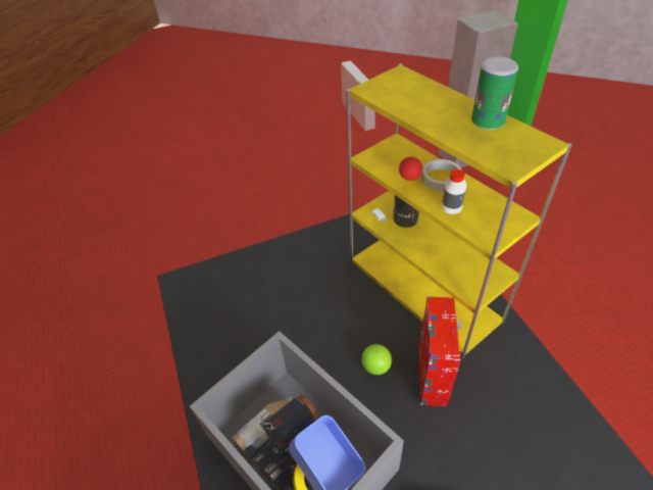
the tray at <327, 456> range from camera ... 3 ft
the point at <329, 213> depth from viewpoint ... 9 ft
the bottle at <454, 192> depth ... 3 ft
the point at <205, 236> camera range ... 8 ft
